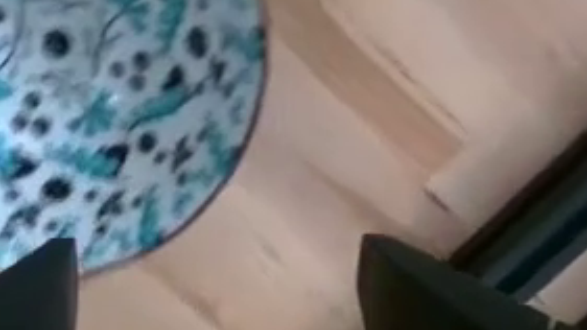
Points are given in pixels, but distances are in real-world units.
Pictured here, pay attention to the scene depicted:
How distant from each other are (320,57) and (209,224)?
0.069m

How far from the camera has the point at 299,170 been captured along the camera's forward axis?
24.0cm

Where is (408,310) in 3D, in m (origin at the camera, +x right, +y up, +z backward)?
(0.014, -0.019, -0.093)

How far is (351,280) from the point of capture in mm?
255

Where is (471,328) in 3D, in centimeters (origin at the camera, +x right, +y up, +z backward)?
(1.9, -1.8, -7.9)

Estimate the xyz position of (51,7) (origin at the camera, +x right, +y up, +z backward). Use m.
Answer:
(-0.076, 0.050, -0.202)

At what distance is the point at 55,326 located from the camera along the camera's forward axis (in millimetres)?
85

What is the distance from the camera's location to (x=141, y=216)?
0.700ft

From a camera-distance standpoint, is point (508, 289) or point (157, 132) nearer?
point (157, 132)

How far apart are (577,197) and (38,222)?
176mm

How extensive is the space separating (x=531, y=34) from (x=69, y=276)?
195mm

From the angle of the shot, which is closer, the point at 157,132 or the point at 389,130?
the point at 157,132

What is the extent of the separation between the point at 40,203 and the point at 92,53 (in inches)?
2.06

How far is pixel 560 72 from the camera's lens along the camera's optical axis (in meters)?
0.248

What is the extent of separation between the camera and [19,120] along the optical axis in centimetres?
20.9

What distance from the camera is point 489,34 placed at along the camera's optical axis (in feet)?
0.788

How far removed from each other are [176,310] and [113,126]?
7.4 centimetres

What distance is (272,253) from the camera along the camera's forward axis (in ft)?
0.807

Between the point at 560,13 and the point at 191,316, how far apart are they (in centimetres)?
16.3

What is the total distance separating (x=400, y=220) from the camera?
0.252 metres

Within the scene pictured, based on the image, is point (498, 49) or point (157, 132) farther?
point (498, 49)
